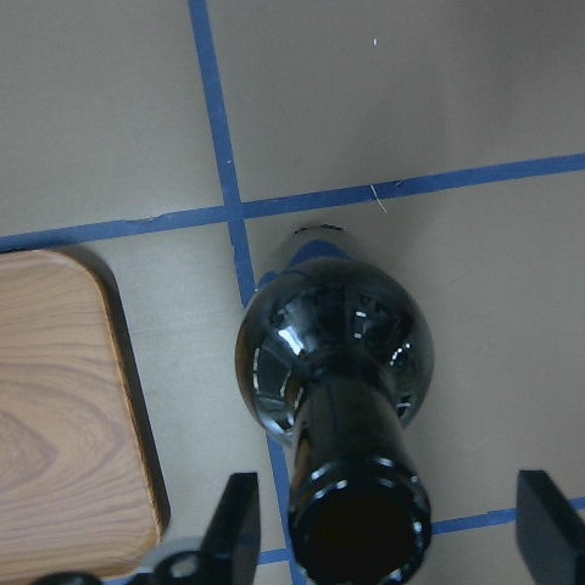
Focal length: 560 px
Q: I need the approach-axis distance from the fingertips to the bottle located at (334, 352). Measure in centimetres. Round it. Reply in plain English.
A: The fingertips would draw even with the bottle located at (334, 352) after a forward move of 2 centimetres.
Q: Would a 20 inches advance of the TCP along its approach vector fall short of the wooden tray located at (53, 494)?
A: No.
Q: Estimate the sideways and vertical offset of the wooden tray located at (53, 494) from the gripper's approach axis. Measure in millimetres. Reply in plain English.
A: The alignment correction needed for the wooden tray located at (53, 494) in the gripper's own frame is 203 millimetres left and 96 millimetres down.
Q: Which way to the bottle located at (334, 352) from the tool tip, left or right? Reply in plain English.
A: Relative to the gripper, the bottle located at (334, 352) is on the left.
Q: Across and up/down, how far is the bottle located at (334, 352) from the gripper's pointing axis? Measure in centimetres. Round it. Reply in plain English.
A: Aligning the claw with the bottle located at (334, 352) in gripper coordinates takes 1 centimetre left and 4 centimetres up.
